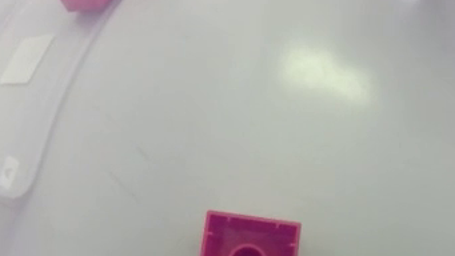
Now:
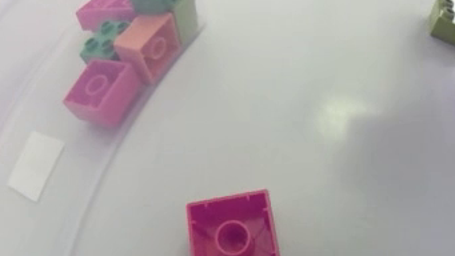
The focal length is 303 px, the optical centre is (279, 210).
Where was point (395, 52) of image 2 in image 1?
out of view
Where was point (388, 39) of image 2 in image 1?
out of view
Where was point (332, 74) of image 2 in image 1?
out of view
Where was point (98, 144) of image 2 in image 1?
[81, 30]
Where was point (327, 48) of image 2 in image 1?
out of view
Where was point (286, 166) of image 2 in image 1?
[247, 8]
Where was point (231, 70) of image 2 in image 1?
out of view
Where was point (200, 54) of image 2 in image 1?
out of view
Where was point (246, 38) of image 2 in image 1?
out of view
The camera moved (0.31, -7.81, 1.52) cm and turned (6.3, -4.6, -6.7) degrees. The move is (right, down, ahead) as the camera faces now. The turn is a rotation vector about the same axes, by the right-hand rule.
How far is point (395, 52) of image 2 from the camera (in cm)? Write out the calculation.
Same point in image 1: out of view, so can't triangulate
Depth ≈ 16.3 cm
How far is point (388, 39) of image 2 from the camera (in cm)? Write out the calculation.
Same point in image 1: out of view, so can't triangulate
Depth ≈ 16.7 cm
